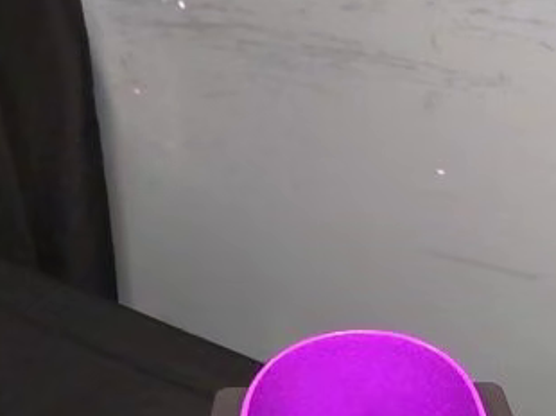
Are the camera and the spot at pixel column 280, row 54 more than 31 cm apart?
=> Yes
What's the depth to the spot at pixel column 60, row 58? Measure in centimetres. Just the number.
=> 83.0
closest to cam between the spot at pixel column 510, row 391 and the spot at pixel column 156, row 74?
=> spot at pixel column 510, row 391
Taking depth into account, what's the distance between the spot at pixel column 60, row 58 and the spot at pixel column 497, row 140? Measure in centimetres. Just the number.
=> 50.5
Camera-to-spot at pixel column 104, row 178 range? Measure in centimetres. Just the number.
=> 90.9
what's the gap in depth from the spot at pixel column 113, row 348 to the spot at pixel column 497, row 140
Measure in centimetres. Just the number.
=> 12.9
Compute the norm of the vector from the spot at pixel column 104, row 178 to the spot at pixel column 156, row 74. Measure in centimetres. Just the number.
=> 15.4
